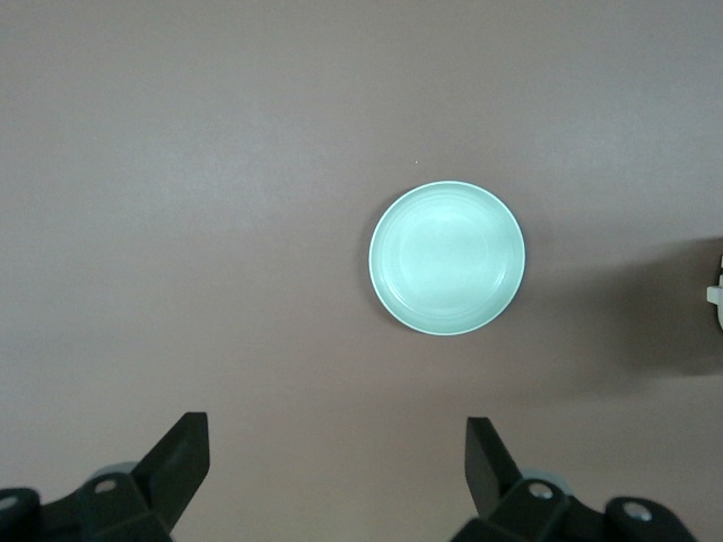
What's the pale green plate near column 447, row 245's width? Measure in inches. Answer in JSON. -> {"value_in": 7.2}
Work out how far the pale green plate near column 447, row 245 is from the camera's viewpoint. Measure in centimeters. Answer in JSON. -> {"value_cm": 53.6}
